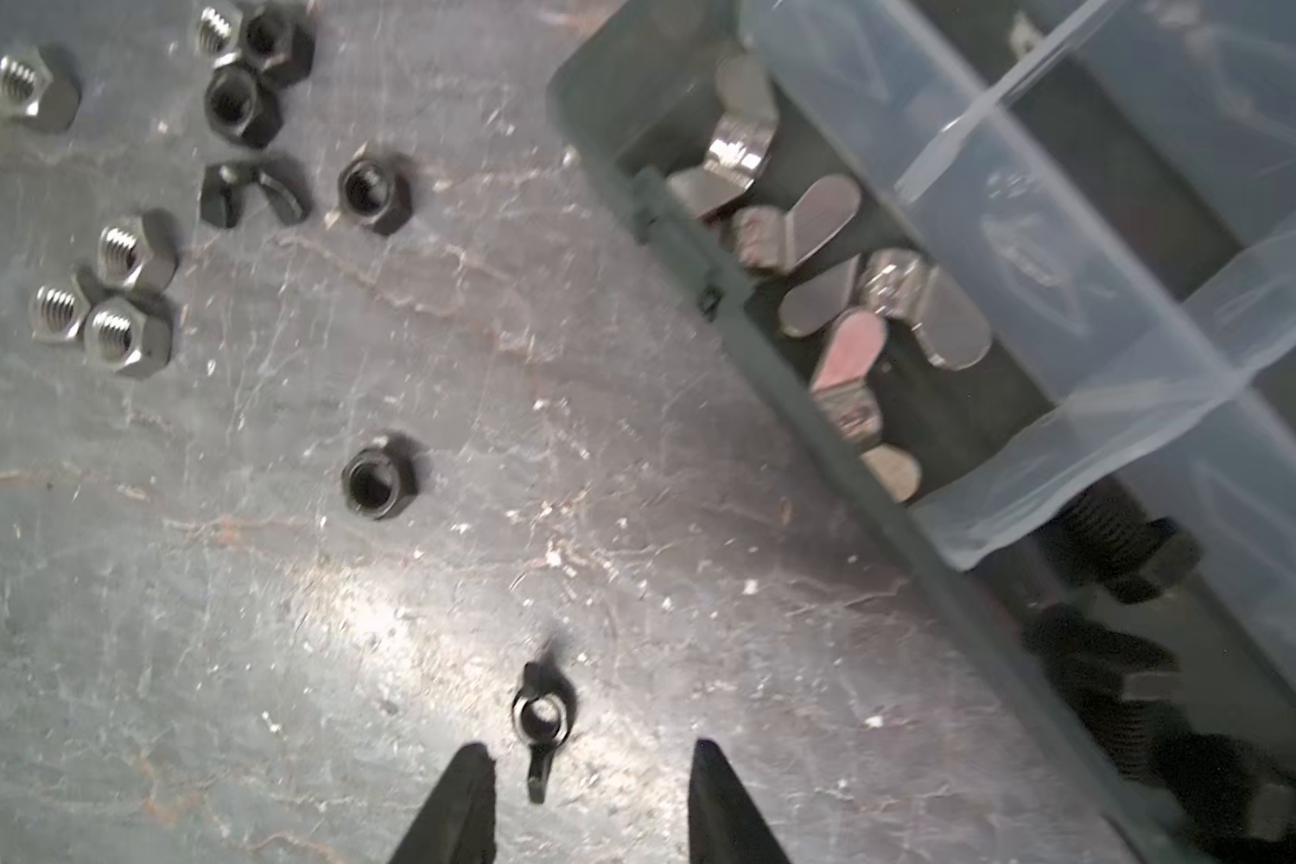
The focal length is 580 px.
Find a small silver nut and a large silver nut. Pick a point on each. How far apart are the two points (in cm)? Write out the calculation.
Small silver nut: pixel (32, 89), depth ≈ 21.9 cm
Large silver nut: pixel (136, 254), depth ≈ 21.2 cm
Offset in the image plane ≈ 7.6 cm
Depth offset = 21.9 − 21.2 = 0.7 cm
Straight-line distance = √(offset in the image plane² + depth offset²) = √(7.6² + 0.7²) = 7.6 cm
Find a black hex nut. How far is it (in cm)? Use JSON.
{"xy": [274, 46], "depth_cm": 20.7}
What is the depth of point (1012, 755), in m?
0.17
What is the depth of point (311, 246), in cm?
20.7
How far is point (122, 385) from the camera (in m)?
0.22
